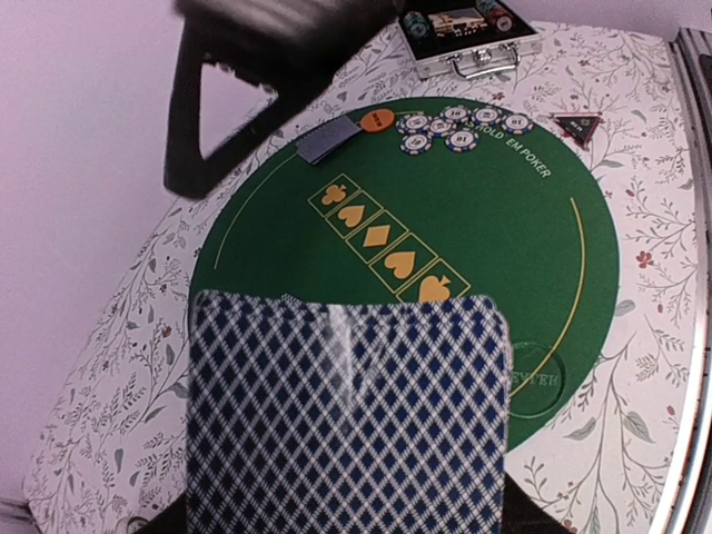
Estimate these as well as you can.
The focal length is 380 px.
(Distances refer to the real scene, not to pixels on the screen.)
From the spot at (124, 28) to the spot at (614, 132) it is 67.3 cm.
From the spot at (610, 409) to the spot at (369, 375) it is 26.8 cm.
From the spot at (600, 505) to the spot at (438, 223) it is 29.2 cm.
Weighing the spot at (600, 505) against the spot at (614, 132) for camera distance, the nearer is the spot at (600, 505).
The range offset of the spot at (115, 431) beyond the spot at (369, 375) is 31.0 cm.
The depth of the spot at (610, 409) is 22.6 cm.
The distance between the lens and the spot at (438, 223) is 37.0 cm.
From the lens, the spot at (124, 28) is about 41.4 cm away.
